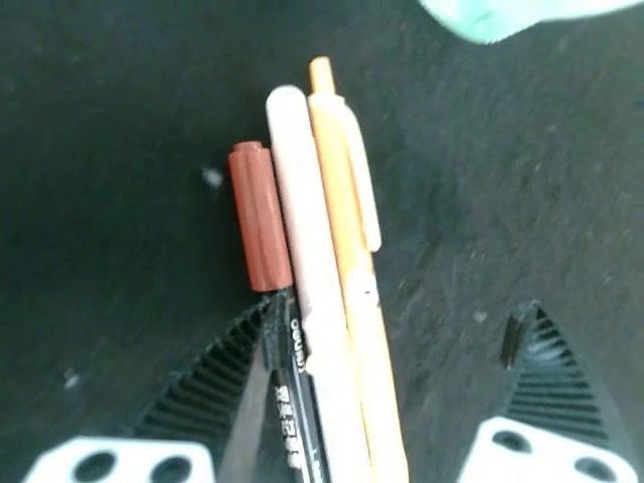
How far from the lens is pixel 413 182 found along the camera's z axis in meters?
0.16

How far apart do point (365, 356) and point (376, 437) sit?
2.4 centimetres

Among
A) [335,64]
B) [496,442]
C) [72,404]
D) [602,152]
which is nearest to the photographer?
[496,442]

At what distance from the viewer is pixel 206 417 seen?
8.7 centimetres

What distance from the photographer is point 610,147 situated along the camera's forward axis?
194mm

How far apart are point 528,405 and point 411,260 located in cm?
7.4

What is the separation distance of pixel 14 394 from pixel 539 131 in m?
0.19

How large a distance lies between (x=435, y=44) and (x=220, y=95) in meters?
0.08

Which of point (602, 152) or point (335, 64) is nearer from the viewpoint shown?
point (335, 64)

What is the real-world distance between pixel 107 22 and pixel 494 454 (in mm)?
136

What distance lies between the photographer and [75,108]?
4.68 inches

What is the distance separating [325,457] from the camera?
133 millimetres

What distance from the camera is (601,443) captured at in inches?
3.01

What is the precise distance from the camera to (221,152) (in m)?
0.13

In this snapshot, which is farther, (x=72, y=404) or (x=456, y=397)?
(x=456, y=397)

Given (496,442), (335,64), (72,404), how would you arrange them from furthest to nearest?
(335,64), (72,404), (496,442)

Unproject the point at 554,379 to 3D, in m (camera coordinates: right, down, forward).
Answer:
(0.044, 0.028, 0.092)

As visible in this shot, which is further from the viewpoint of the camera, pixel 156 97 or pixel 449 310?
pixel 449 310

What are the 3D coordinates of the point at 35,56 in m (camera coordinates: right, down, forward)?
(-0.076, -0.047, 0.116)

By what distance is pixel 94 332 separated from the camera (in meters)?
0.12

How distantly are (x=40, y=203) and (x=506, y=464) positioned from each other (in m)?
0.12

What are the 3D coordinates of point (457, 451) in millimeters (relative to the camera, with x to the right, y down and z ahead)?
(44, 74, 162)

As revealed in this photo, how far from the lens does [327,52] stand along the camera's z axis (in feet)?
0.48
